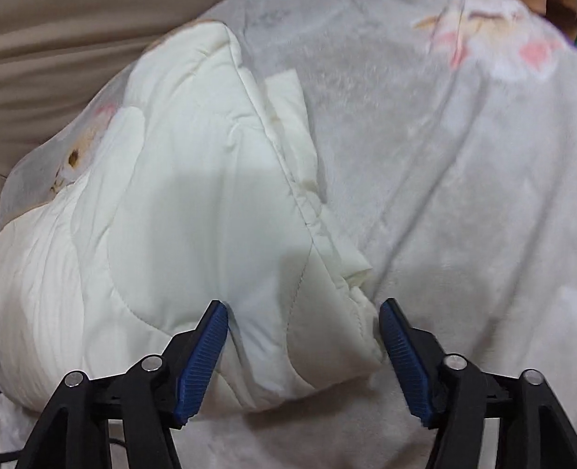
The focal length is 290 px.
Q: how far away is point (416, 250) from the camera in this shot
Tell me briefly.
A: Roughly 5.8 inches from the viewpoint.
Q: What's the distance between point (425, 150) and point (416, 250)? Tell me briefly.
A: Roughly 2.9 inches.
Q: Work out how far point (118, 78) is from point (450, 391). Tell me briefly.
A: Best guess: 27.1 inches.
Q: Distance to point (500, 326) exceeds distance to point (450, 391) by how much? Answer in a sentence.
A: Point (500, 326) is farther by 1.9 inches.
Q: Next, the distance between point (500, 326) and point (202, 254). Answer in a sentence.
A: They're about 5.9 inches apart.
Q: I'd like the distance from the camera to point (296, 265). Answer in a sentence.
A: I'd say 4.3 inches.
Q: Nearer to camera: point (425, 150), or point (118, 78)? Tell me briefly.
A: Closer: point (425, 150)
